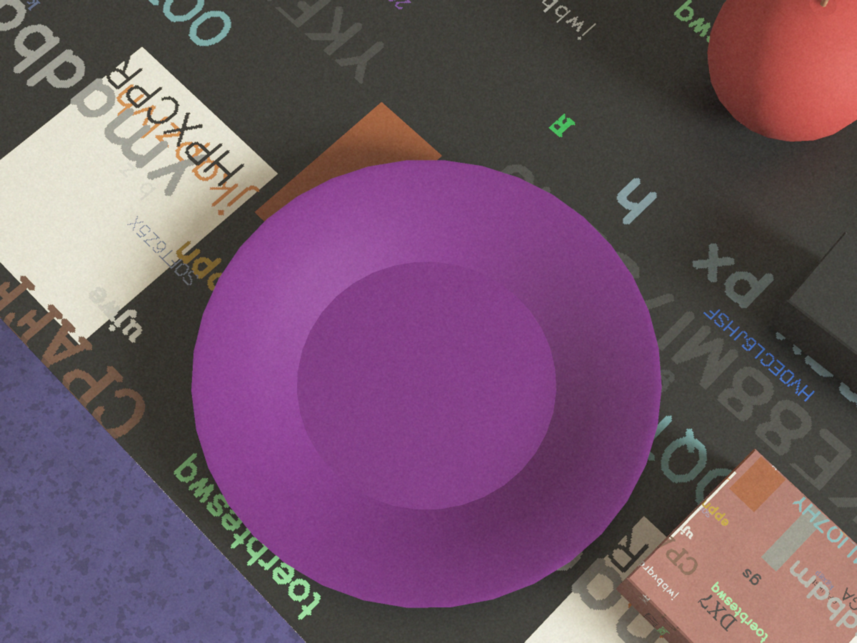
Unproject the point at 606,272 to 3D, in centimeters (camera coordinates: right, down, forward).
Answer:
(7.7, -2.1, 53.4)

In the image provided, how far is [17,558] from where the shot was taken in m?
1.230

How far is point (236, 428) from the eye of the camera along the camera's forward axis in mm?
513

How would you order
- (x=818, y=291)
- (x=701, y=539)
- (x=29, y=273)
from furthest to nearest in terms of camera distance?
(x=29, y=273), (x=818, y=291), (x=701, y=539)

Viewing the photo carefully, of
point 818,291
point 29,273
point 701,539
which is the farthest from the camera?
point 29,273

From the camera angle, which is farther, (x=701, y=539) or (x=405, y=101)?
(x=405, y=101)

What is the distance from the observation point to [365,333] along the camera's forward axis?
539 mm

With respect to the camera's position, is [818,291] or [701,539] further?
[818,291]

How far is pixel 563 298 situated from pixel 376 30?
0.544ft

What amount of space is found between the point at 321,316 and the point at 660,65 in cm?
20.4

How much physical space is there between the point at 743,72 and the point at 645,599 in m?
0.226

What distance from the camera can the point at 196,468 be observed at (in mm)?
522

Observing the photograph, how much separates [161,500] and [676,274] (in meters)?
0.820

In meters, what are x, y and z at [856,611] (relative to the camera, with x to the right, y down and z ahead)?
(0.164, 0.111, 0.473)

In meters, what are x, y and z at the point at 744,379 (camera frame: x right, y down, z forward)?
(0.137, 0.025, 0.537)

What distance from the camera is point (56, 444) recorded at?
1.271 m

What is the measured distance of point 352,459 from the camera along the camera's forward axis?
0.520m

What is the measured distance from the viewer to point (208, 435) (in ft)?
1.662

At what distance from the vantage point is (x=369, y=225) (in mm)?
549

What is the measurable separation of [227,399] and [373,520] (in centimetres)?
7.9

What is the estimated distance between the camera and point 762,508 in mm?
487

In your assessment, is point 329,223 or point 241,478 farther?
point 329,223

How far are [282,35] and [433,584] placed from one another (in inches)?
10.80
